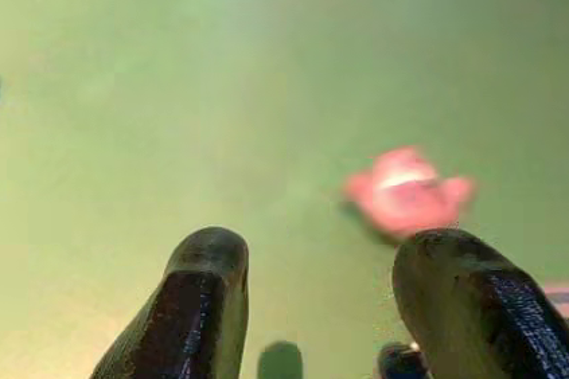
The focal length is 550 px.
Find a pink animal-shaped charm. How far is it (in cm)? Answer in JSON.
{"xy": [401, 195], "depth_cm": 19.7}
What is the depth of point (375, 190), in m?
0.200
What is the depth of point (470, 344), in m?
0.074
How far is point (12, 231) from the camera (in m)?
0.191
